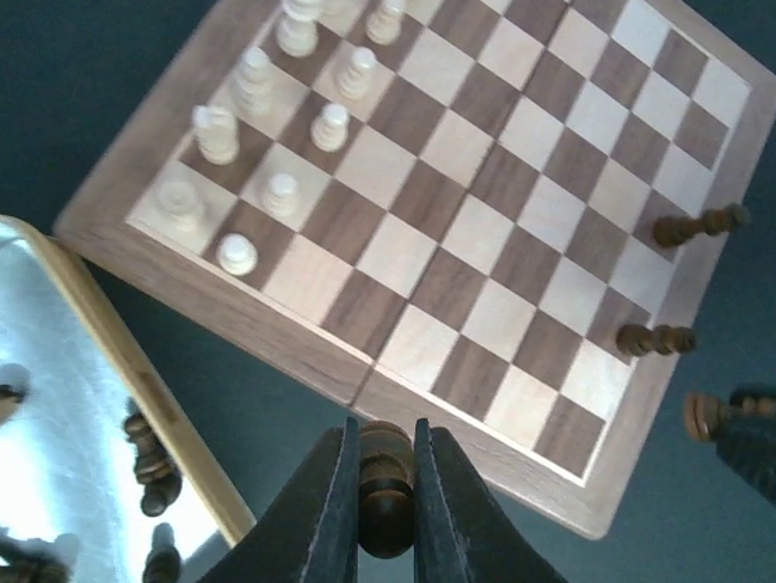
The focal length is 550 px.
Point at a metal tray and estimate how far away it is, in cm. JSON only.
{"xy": [51, 489], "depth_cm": 22.9}
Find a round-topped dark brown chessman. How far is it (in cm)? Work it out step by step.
Location: (388, 454)
Edges: (385, 422), (385, 558)
Apparent span = 558 - 422 = 136 px
Physical span ≈ 2.6 cm
Distance from the camera = focal length × physical span / apparent span = 550 × 2.6 / 136 = 10.5 cm
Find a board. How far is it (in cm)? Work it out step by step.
Location: (469, 253)
Edges: (260, 24), (690, 320)
Apparent span = √((690 - 260)² + (320 - 24)²) = 522 px
Physical span ≈ 26.4 cm
Distance from the camera = focal length × physical span / apparent span = 550 × 26.4 / 522 = 27.8 cm
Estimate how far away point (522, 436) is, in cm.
26.0
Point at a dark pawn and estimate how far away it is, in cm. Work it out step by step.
Location: (671, 232)
Edges: (653, 235), (749, 216)
Apparent span = √((749 - 653)² + (235 - 216)²) = 98 px
Physical span ≈ 4.8 cm
Distance from the camera = focal length × physical span / apparent span = 550 × 4.8 / 98 = 26.9 cm
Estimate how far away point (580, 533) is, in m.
0.266
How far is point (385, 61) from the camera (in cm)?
26.4
